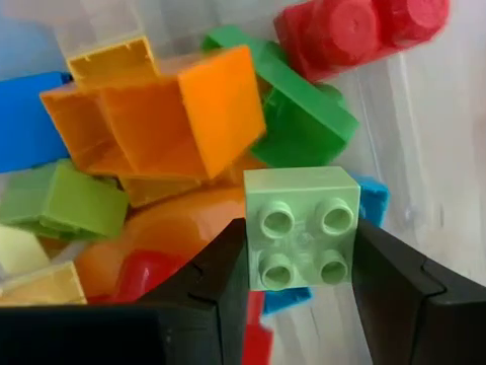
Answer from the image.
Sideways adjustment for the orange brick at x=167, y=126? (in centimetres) 4.3 centimetres to the left, more or less.
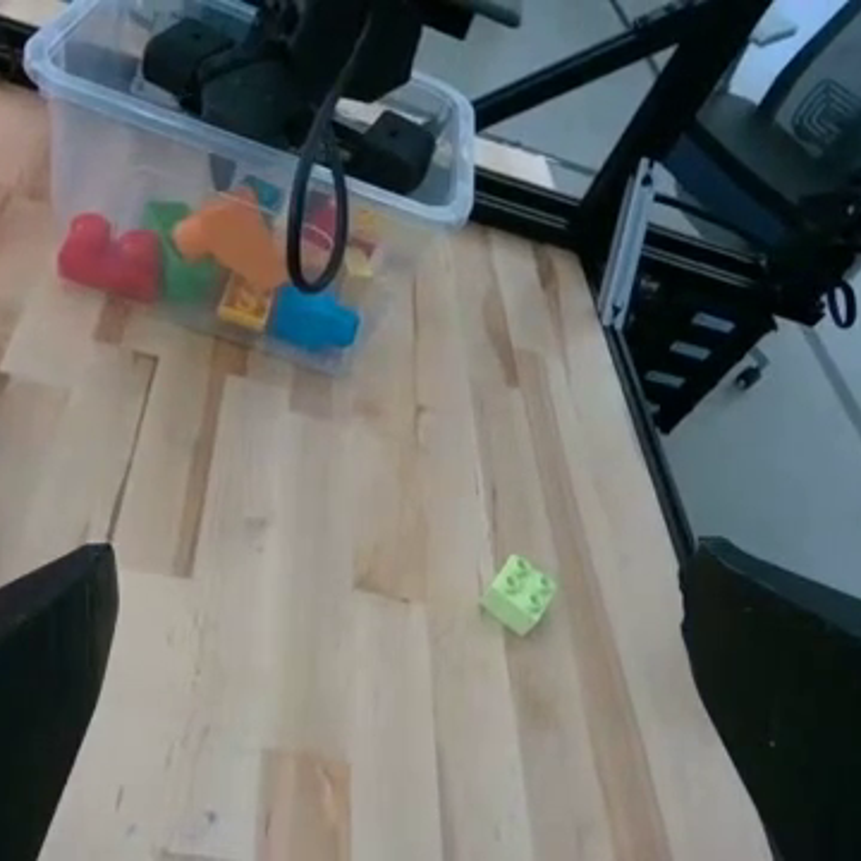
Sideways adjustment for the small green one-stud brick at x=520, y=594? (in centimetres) 10.0 centimetres to the right, more or less.
